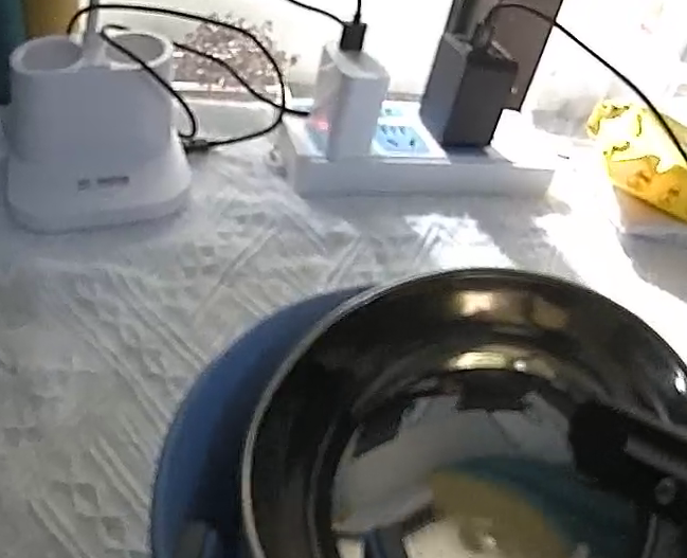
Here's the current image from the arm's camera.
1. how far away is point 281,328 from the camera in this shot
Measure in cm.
18.9 cm.
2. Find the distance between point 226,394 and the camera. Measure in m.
0.170 m.
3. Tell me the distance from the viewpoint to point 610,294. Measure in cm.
37.8 cm.
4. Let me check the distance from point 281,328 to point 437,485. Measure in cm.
6.4 cm.
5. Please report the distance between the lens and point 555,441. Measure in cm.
15.6 cm.
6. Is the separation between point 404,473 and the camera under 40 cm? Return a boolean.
True
